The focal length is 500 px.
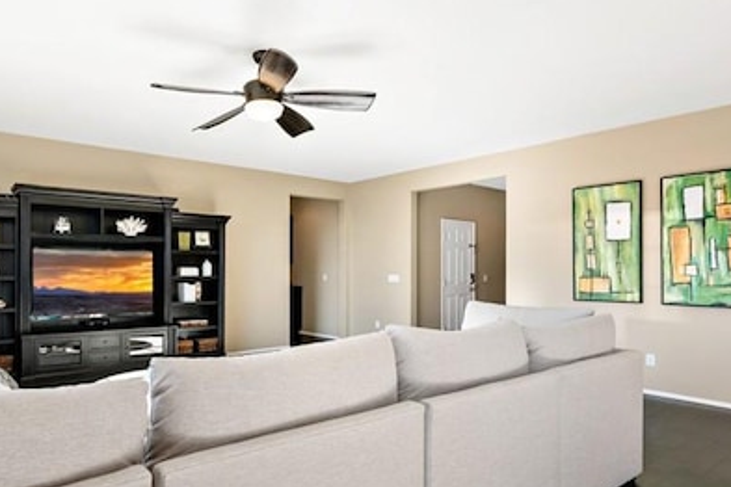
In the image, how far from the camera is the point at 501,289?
29.0 ft

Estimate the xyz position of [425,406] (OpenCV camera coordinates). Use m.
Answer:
(0.19, 0.55, 1.70)

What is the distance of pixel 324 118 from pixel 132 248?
2597mm

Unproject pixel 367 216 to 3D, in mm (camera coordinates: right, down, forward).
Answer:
(-33, -389, 7596)

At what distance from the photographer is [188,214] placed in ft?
18.2

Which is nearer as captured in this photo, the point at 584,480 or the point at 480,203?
the point at 584,480

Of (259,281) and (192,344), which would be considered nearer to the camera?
(192,344)

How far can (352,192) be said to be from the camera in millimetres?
7814

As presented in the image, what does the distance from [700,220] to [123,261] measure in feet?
17.8

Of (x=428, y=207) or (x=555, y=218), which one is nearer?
(x=555, y=218)

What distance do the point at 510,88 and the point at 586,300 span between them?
2.48m

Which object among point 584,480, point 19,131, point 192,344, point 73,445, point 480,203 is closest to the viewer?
point 73,445

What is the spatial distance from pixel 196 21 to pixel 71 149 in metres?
3.25

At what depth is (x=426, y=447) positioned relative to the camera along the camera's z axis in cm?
167

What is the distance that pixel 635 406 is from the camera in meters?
2.85

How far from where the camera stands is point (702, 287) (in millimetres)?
4739

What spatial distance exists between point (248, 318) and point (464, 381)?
4.96m

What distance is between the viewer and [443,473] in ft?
5.63

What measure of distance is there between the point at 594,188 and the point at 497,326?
11.6 feet

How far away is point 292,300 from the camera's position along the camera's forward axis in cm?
820

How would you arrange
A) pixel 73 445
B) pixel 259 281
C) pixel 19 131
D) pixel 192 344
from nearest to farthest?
pixel 73 445 → pixel 19 131 → pixel 192 344 → pixel 259 281

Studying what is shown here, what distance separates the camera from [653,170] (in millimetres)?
5023

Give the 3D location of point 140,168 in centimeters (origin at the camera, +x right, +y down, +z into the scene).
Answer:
(-268, -89, 559)
